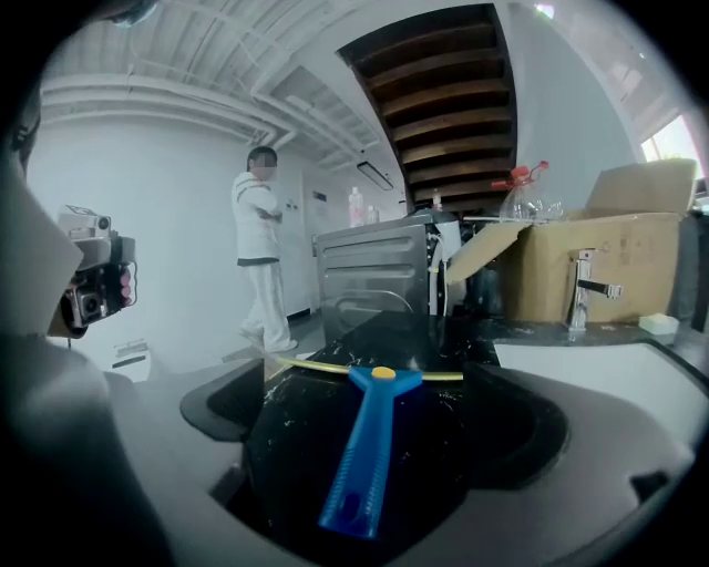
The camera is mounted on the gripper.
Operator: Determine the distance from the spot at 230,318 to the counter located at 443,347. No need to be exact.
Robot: Around 186 cm, point to point.
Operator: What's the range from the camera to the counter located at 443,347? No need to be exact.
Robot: Close to 26 cm.
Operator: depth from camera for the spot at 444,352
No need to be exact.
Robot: 24 cm from the camera.
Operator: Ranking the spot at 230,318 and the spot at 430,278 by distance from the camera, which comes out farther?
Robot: The spot at 230,318 is deeper.
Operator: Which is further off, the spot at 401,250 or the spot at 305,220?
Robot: The spot at 305,220 sits farther back.
